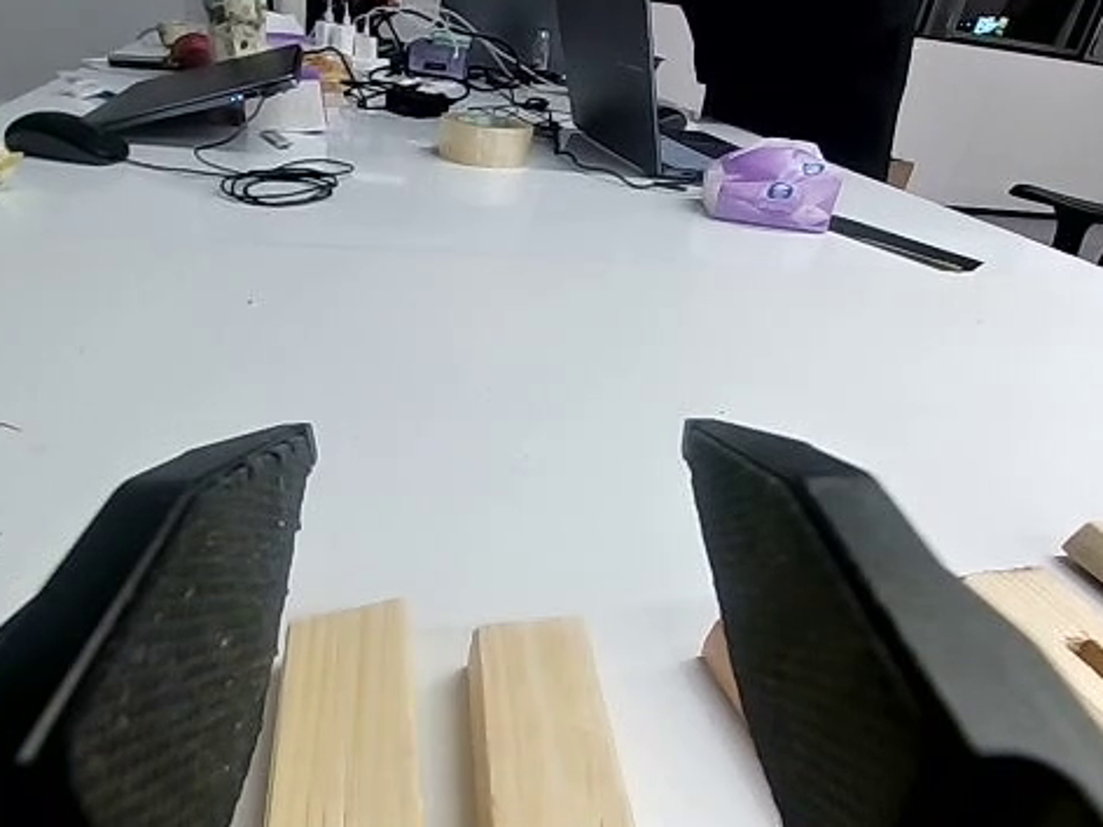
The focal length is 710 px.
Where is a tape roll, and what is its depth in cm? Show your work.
Pixel: (491, 141)
Edges: (442, 139), (531, 139)
Apparent size = 531 − 442 = 89 px
Real size ≈ 10.5 cm
Distance = focal length × real size / apparent size = 710 × 10.5 / 89 = 83.8 cm
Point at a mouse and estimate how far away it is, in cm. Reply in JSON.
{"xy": [61, 136], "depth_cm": 63.4}
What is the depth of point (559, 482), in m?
0.305
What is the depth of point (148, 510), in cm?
6.9
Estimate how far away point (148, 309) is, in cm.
40.0
